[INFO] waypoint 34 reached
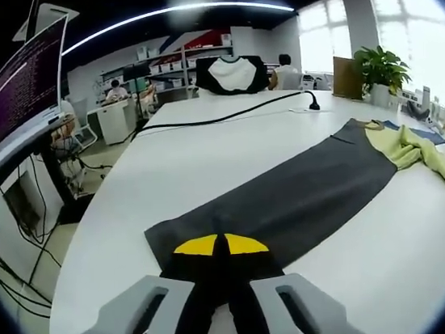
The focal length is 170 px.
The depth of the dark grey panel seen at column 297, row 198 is 15 centimetres.
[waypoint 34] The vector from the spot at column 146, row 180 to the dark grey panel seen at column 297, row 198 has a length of 18 centimetres.
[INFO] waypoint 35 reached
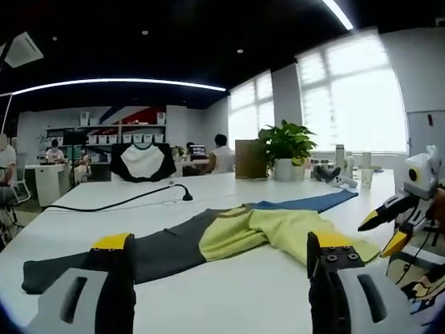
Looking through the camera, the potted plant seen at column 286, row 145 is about 95 centimetres away.
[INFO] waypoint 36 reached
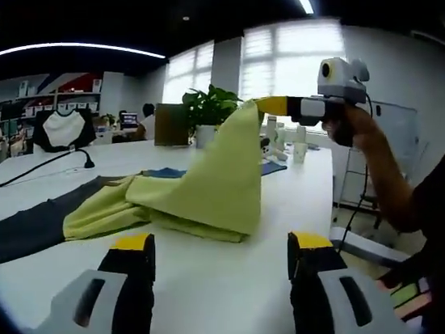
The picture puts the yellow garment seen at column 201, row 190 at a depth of 19 centimetres.
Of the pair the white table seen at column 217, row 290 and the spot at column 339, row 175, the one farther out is the spot at column 339, row 175.
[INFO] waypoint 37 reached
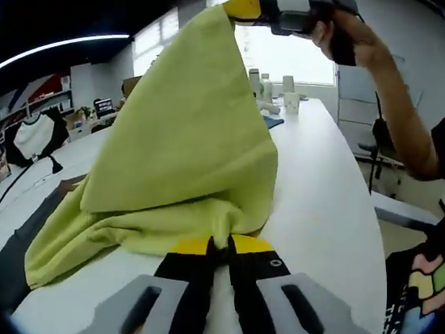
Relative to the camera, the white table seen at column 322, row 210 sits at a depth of 14 centimetres.
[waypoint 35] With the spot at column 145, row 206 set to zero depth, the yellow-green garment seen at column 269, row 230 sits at -22 centimetres.
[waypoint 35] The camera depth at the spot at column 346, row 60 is 163 centimetres.
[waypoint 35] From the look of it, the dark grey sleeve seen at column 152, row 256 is 24 centimetres from the camera.
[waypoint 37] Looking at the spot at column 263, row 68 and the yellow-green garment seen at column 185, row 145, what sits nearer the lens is the yellow-green garment seen at column 185, row 145.
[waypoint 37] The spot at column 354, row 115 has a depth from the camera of 138 centimetres.
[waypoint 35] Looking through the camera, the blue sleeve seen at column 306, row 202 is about 51 centimetres away.
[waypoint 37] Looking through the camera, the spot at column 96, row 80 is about 344 centimetres away.
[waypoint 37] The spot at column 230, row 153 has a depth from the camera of 13 centimetres.
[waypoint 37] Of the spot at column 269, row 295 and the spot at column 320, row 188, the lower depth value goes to the spot at column 269, row 295.
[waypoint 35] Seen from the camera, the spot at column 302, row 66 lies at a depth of 237 centimetres.
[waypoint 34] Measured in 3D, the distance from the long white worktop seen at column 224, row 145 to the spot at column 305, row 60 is 430 centimetres.
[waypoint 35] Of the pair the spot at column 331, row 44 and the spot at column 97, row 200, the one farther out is the spot at column 331, row 44.
